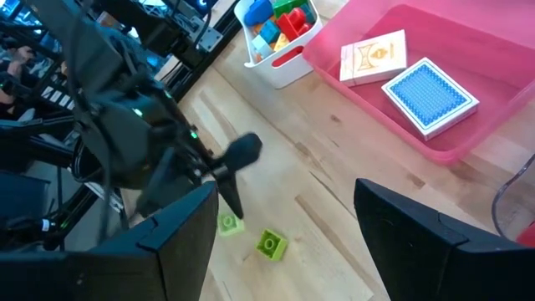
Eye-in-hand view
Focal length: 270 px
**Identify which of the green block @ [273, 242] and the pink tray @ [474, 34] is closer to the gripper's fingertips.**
green block

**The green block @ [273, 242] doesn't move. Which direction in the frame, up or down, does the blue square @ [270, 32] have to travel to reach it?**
down

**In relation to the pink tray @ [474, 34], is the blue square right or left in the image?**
left

